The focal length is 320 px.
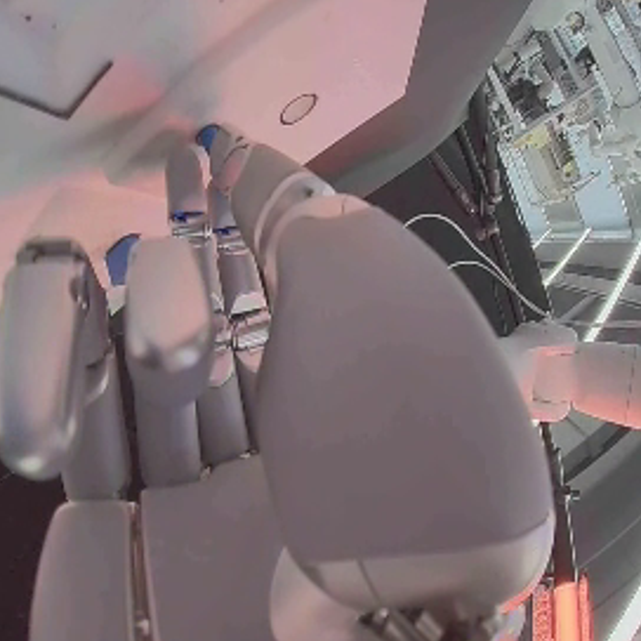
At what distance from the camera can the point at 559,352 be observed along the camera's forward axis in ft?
1.273

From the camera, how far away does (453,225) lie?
2.127 ft

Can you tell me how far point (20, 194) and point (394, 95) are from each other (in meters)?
0.247

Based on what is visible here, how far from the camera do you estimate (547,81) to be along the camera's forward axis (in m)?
2.436

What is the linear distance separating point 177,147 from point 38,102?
7.5 centimetres

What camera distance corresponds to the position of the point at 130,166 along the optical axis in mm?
111

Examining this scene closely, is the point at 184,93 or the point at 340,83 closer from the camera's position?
the point at 184,93

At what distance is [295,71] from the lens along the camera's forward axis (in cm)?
12.4

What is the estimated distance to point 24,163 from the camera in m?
0.072

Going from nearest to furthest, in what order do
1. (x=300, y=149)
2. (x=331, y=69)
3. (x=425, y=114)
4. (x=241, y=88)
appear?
(x=241, y=88)
(x=331, y=69)
(x=300, y=149)
(x=425, y=114)

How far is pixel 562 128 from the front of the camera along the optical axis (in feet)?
8.180

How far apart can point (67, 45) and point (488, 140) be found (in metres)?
0.721

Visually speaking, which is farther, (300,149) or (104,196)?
(300,149)

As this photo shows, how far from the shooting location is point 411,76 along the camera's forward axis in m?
0.206

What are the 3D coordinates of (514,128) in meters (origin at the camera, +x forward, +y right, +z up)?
(2.589, 1.962, 1.452)

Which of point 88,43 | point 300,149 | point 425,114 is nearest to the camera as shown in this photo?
point 88,43

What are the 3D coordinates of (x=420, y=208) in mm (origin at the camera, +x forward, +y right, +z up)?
(656, 219, 190)

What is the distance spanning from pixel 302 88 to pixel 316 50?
22mm

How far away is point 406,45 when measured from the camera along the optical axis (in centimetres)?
15.9

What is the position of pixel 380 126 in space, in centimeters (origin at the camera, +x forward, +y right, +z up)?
(27.5, 5.8, 14.6)

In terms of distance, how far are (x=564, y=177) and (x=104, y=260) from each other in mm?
3933

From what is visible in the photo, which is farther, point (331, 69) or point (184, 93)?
point (331, 69)

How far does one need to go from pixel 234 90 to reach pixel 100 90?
0.178 feet
